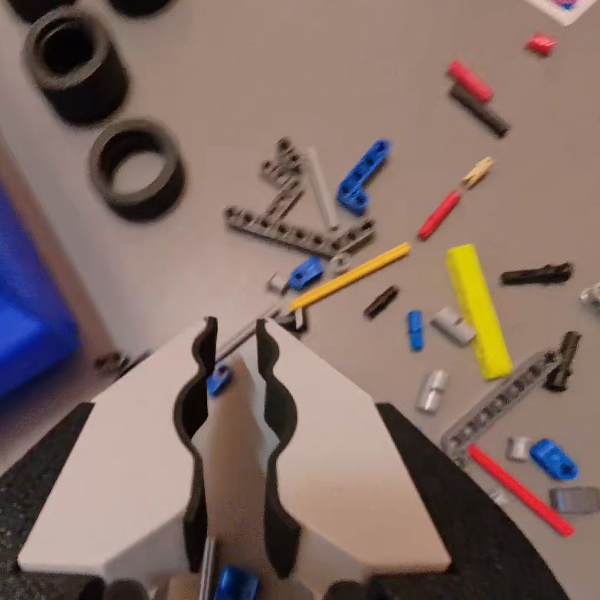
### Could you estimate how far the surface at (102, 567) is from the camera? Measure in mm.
53 millimetres

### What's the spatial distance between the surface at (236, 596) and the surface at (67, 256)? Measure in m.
0.168 metres

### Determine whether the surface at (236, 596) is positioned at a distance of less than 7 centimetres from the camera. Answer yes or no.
no

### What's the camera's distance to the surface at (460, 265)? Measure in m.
0.187 metres

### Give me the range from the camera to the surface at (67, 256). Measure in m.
0.191 metres

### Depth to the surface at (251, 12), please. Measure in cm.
23.0 centimetres

